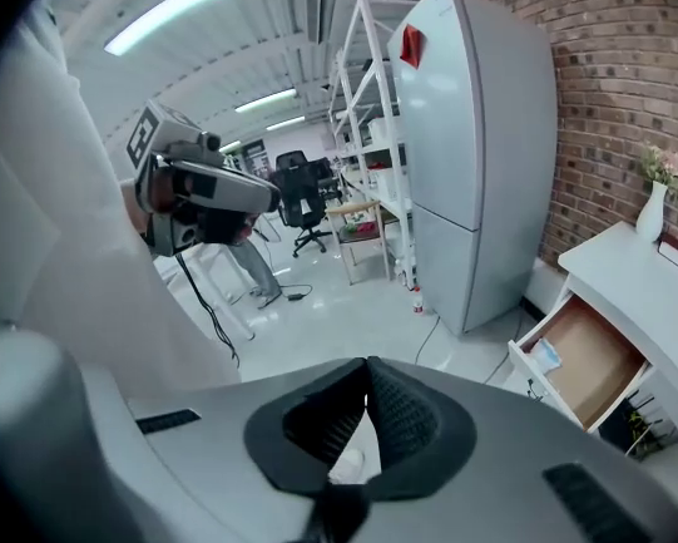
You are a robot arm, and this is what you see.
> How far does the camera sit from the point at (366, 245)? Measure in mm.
about 2331 mm
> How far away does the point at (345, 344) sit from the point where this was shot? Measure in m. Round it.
about 1.28 m
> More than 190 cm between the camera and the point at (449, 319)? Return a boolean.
false
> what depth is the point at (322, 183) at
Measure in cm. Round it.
about 374 cm
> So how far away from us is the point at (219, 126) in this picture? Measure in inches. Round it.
about 162 in
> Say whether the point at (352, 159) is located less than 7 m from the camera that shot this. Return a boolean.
true
